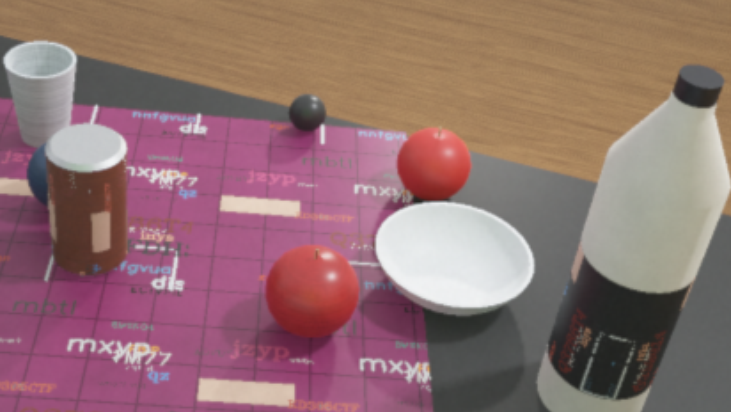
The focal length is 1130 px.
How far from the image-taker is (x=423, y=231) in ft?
3.486

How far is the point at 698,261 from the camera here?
82.0 cm

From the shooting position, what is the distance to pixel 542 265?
42.19 inches

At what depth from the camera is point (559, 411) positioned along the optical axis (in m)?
0.917

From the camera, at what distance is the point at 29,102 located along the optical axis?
107.8 cm

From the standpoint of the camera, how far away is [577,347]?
875mm

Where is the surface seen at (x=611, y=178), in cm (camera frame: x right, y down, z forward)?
(17.3, -1.9, 79.6)

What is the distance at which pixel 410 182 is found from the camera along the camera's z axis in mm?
1098

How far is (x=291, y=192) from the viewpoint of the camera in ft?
3.648

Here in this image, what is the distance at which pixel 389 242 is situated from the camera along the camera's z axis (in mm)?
1034
